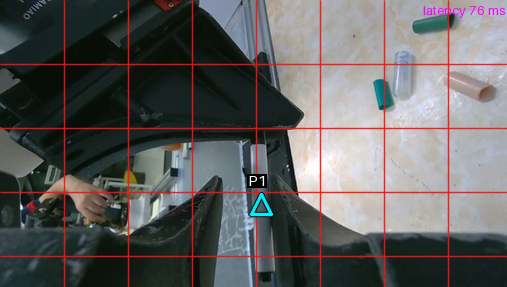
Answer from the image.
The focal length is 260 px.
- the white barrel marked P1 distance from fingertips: 2cm
